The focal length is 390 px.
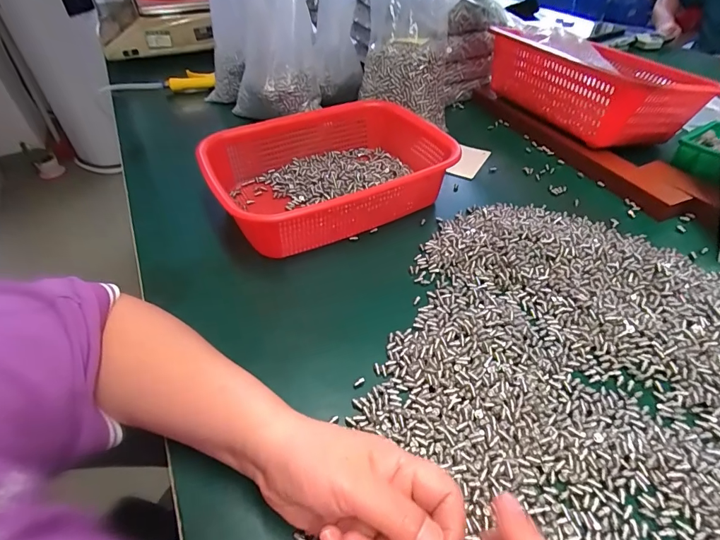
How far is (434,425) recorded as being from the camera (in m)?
0.296

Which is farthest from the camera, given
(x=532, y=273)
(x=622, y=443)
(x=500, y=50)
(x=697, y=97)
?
(x=500, y=50)

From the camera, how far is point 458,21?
2.101ft

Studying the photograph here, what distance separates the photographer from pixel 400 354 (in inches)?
13.70

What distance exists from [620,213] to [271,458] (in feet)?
1.656

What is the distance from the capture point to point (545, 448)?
0.285 m

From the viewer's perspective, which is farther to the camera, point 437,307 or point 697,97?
point 697,97

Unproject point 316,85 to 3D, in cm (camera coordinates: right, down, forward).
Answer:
(-7.3, -31.0, 66.1)

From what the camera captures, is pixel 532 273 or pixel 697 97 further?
pixel 697 97

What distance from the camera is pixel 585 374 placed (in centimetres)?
33.3

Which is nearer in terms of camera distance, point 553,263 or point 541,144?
point 553,263

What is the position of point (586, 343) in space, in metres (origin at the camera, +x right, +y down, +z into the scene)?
(0.202, 0.065, 0.352)

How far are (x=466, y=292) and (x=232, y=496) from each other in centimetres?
27.0

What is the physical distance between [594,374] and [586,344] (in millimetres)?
28

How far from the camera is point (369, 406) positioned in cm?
31.2

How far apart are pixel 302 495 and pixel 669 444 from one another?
0.879 feet

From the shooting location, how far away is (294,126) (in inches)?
21.96

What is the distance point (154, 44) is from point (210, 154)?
681 mm

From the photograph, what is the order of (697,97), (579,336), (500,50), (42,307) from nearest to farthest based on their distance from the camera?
(42,307) → (579,336) → (697,97) → (500,50)

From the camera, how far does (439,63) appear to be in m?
0.612

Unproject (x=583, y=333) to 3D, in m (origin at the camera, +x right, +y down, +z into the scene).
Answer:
(0.203, 0.058, 0.357)

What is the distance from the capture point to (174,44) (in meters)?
0.973

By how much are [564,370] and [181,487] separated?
310mm
